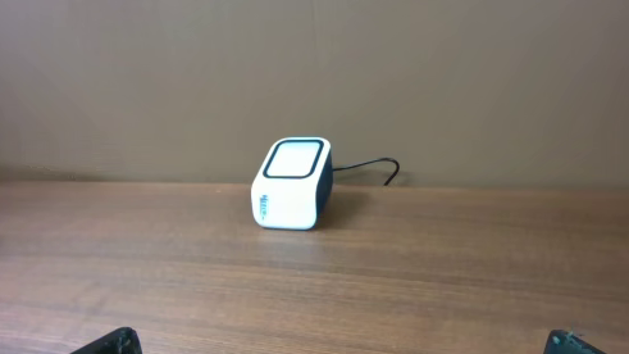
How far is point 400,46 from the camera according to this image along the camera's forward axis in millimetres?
561

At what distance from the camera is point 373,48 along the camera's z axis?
0.573 meters

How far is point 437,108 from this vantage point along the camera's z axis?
1.885 ft

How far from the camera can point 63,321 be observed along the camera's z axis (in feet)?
1.393

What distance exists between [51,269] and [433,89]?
54.2 centimetres

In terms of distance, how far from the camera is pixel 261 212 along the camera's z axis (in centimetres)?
54.4

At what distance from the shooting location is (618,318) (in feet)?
1.065

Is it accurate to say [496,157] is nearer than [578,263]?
No

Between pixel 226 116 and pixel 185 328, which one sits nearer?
pixel 185 328

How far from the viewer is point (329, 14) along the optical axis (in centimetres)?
57.5

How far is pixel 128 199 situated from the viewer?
710 mm

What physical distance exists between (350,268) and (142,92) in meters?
0.491

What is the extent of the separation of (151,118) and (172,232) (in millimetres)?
252

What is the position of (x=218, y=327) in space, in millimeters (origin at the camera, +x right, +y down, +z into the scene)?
(-88, 139, 383)

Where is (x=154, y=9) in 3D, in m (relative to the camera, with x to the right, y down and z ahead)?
(-0.241, -0.253, 0.656)

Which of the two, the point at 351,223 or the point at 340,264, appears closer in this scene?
the point at 340,264

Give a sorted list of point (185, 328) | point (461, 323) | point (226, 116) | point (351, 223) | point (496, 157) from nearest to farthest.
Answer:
point (461, 323) < point (185, 328) < point (351, 223) < point (496, 157) < point (226, 116)

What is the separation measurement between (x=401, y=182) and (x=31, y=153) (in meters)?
0.731

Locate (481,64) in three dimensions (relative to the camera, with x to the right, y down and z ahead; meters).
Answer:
(0.219, -0.147, 0.536)

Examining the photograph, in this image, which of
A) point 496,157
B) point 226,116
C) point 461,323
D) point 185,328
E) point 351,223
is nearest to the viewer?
point 461,323

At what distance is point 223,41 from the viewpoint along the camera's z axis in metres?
0.640

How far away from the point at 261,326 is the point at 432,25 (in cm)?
42.0

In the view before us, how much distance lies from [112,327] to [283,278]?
17.0 centimetres
